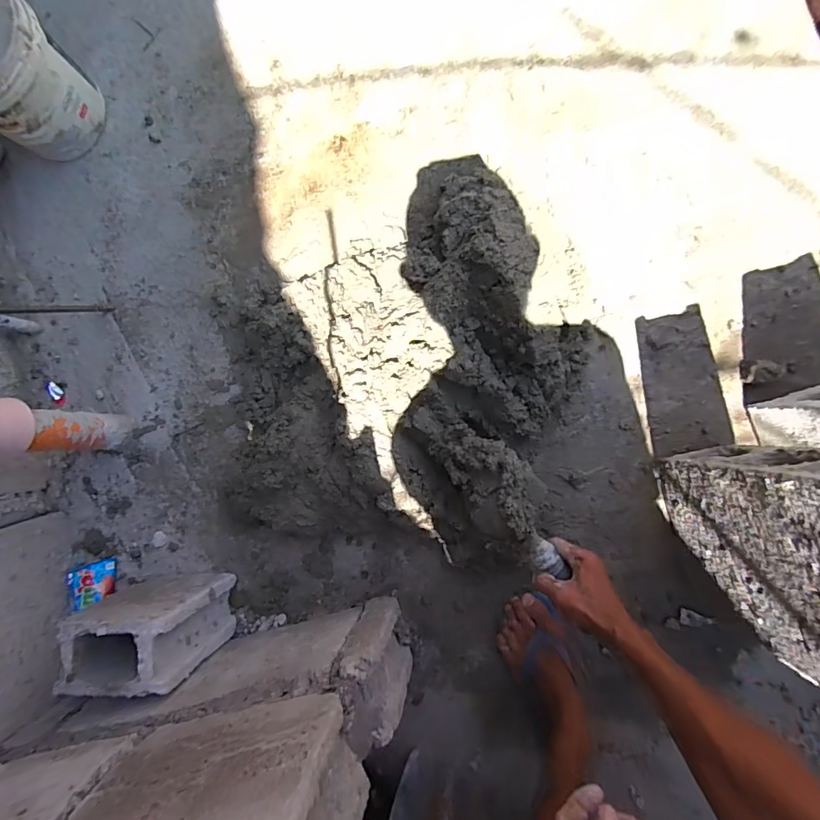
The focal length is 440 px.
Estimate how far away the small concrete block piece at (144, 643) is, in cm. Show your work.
Endpoints: (59, 645), (236, 628)
Real span ≈ 26.7 cm
Span in pixels = √((236 - 59)² + (645 - 628)²) = 178 px
Depth = focal length × real span / span in pixels = 440 × 26.7 / 178 = 66.0 cm
